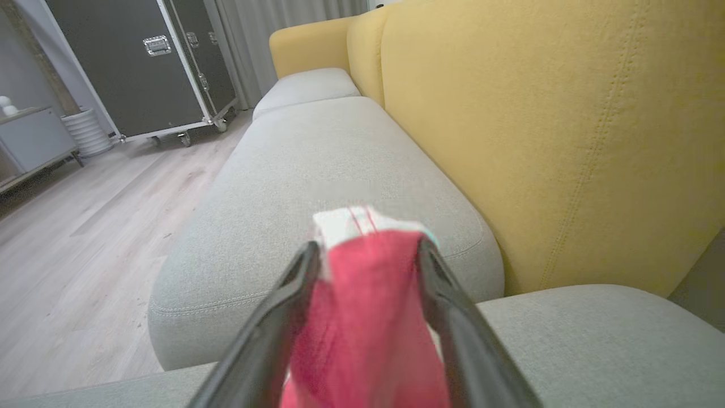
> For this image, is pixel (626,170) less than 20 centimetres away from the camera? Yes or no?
No.
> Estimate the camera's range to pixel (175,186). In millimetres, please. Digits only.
1563
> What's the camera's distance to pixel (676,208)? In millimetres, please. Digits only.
324
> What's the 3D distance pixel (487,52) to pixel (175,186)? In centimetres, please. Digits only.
169.4
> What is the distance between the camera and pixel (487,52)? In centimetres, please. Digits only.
41.8
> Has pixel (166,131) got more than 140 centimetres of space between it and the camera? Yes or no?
Yes.
